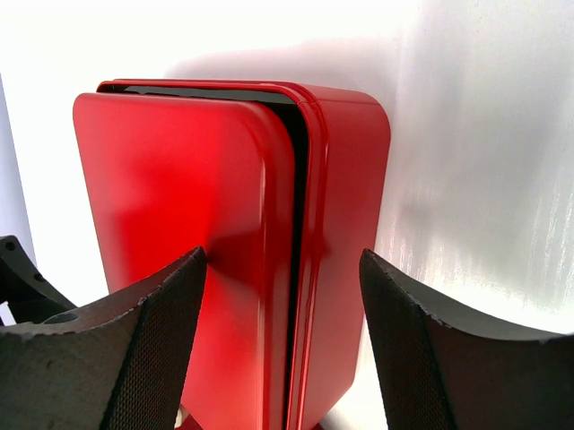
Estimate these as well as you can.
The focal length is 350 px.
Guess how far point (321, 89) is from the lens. approx. 5.5in
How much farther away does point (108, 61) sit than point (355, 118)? approx. 7.3in
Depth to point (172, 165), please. approx. 6.1in
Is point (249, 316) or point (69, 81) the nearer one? point (249, 316)
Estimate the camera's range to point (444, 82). approx. 5.7in
